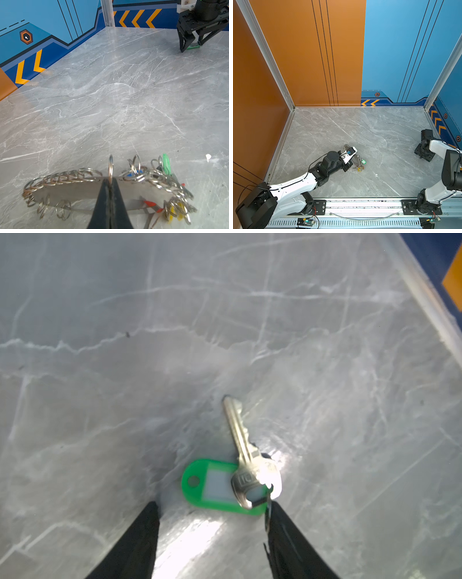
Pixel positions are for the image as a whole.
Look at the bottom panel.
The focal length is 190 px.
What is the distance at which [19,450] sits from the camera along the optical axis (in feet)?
0.262

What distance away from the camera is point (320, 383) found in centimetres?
10.2

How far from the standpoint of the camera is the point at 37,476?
3.26 inches

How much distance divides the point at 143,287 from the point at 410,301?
0.427 ft

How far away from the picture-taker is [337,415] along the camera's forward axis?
0.348 feet

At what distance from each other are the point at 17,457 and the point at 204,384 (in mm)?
92

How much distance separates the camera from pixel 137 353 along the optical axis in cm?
8.4

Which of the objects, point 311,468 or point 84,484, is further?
point 311,468

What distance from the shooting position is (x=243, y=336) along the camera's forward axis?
92 mm

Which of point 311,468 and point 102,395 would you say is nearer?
point 102,395

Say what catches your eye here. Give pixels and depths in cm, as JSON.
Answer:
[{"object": "green tag", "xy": [220, 487], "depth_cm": 9.8}]

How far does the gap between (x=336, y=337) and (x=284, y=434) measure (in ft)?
0.170

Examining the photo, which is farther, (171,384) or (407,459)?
(407,459)

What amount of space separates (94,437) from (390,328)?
0.502ft

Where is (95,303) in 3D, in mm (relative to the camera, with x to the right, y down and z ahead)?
(-59, -42, 78)

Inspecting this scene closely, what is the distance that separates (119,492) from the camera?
9.1 centimetres

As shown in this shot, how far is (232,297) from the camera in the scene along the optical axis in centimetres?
8.8

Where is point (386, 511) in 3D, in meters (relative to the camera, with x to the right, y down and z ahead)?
(0.085, 0.055, 0.119)
